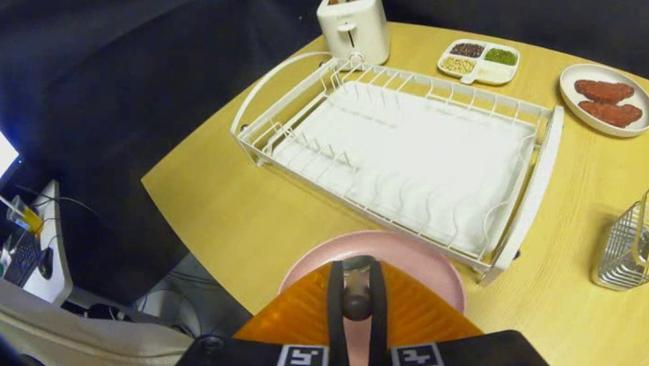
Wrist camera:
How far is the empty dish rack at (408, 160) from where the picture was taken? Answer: Looks like 0.401 m.
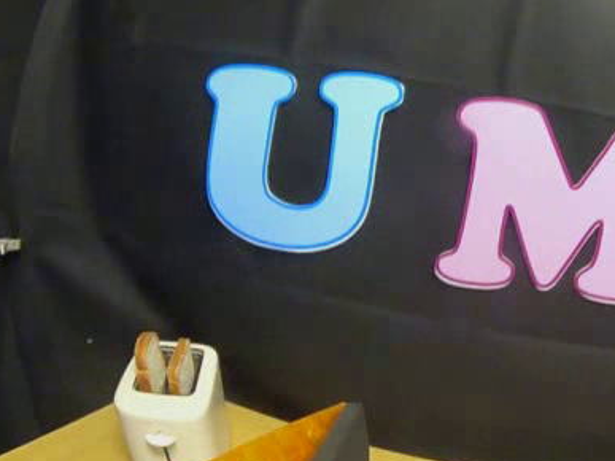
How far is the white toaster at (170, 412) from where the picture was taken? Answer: Looks like 0.564 m.
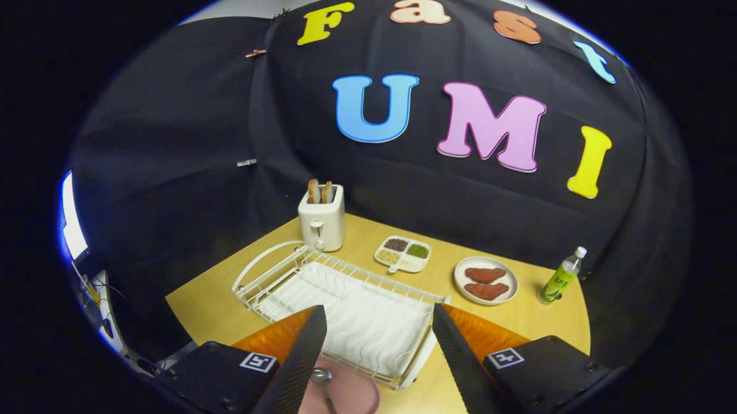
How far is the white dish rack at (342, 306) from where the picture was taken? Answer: Looks like 0.438 m.
